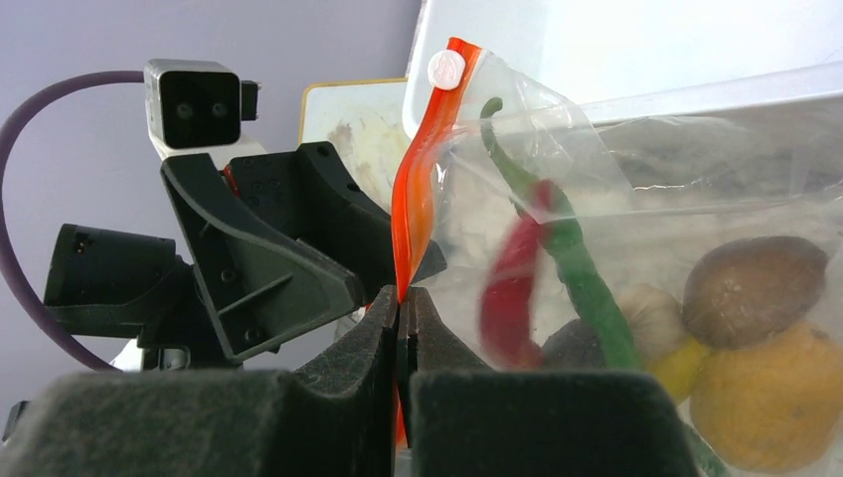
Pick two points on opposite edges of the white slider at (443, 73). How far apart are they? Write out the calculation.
Real size ≈ 1.4 cm
Edge pixels: (439, 87), (451, 50)
Size in pixels = √((451 − 439)² + (87 − 50)²) = 39 px
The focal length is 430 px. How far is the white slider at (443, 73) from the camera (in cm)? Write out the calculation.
Distance = focal length × real size ÷ size in pixels = 430 × 1.4 ÷ 39 = 15.4 cm
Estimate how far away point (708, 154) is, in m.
0.319
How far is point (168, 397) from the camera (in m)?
0.032
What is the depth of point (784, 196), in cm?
29.7
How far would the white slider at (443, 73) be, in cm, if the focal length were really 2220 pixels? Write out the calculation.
Distance = focal length × real size ÷ size in pixels = 2220 × 1.4 ÷ 39 = 79.7 cm
